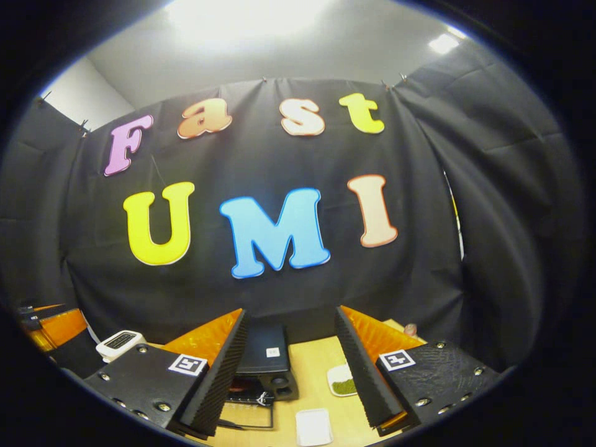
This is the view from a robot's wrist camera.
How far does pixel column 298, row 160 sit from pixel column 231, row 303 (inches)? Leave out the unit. 25.2
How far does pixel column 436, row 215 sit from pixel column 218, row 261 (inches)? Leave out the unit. 36.1
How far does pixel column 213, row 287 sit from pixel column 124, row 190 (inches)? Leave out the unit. 23.0
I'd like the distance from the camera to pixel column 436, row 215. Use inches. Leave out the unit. 28.8
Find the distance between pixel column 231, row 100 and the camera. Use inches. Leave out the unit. 27.2
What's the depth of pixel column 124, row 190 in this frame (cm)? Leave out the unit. 56.7
